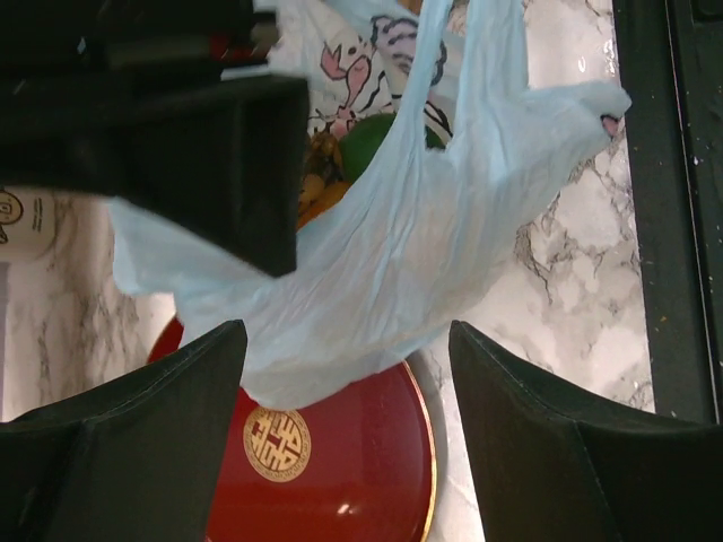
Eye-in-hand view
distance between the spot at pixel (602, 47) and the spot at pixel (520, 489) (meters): 0.355
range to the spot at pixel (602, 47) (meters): 0.328
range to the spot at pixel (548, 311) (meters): 0.328
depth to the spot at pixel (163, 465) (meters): 0.090
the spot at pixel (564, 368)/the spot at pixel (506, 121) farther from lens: spot at pixel (564, 368)
